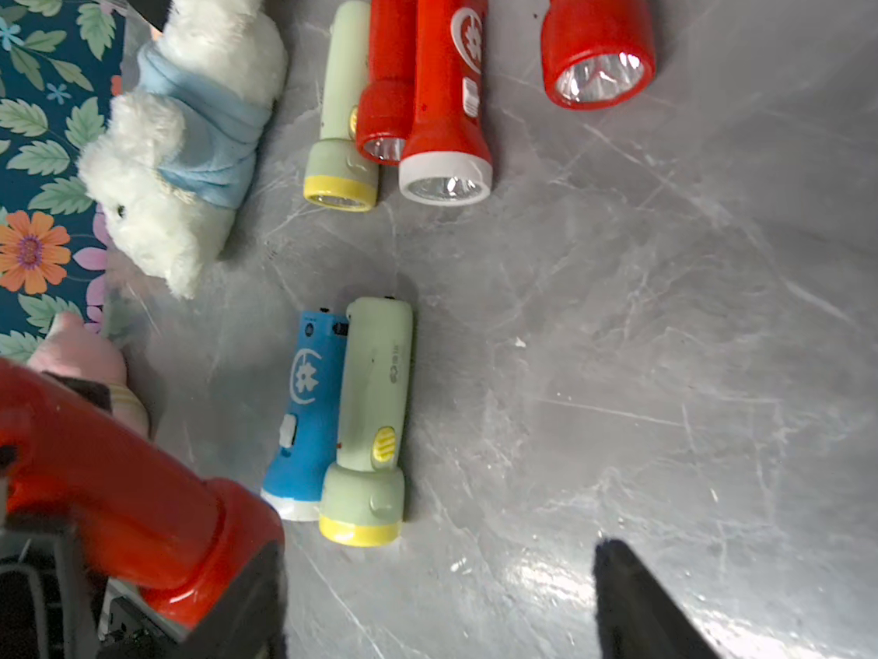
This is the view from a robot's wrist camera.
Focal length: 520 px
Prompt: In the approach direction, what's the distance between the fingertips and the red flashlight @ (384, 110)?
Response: Looks like 22.9 centimeters.

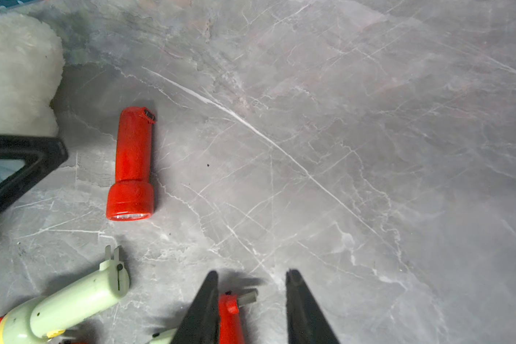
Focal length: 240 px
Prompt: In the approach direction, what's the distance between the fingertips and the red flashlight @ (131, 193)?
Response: Looks like 14.1 centimeters.

